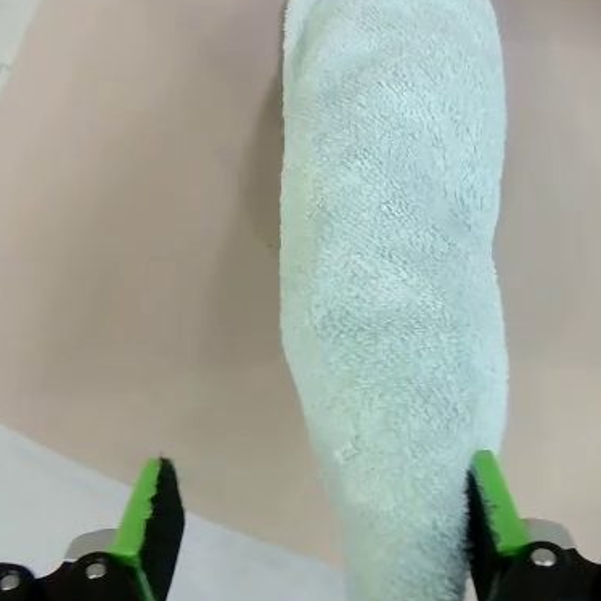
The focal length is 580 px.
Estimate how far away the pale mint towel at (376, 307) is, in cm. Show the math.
True size ~ 6.2 cm
Edges: (281, 308), (500, 306)
Size in the image = sqrt((500 - 281)**2 + (308 - 306)**2) = 219 px
Distance from the camera = focal length * true size / size in the image = 580 * 6.2 / 219 = 16.4 cm
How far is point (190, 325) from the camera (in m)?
0.293
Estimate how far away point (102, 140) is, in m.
0.254
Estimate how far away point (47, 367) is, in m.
0.301
